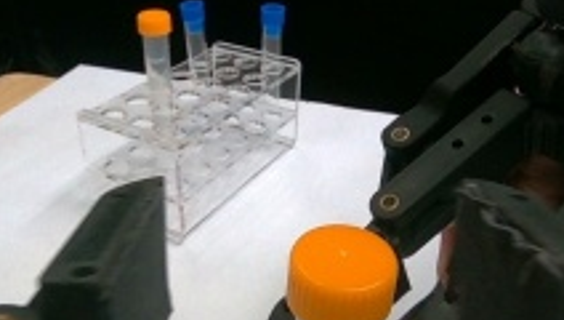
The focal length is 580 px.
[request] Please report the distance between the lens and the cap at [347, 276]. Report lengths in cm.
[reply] The depth is 10.6 cm.
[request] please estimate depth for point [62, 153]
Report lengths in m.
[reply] 0.460 m or so.
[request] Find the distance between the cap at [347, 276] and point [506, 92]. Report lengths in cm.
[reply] Just about 8.7 cm.
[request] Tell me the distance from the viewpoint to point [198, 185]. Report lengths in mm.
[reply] 406 mm, roughly.
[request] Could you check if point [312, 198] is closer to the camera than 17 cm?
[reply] no
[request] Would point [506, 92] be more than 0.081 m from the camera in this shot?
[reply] yes
